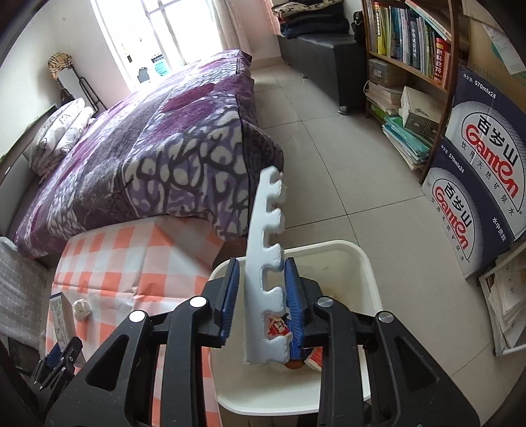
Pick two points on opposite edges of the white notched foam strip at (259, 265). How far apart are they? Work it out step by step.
Actual size ≈ 2.2 cm
Endpoints: (244, 265), (283, 265)
Size in pixels = 283 - 244 = 39 px
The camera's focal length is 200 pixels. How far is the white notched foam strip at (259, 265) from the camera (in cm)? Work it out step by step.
Distance = focal length * actual size / size in pixels = 200 * 2.2 / 39 = 11.3 cm
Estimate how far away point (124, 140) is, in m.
0.46
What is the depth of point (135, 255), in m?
0.33
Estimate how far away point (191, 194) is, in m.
0.37
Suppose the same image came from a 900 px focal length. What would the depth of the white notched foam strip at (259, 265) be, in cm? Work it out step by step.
Distance = focal length * actual size / size in pixels = 900 * 2.2 / 39 = 50.8 cm
